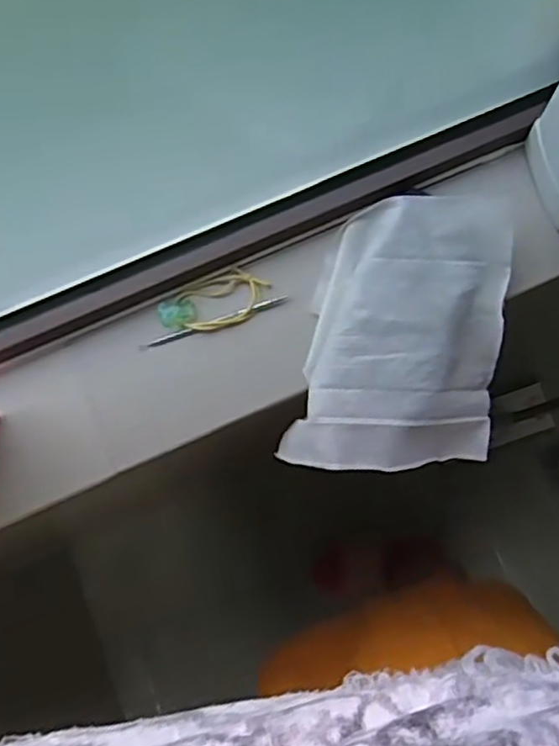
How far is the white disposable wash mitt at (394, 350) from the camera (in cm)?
48.2
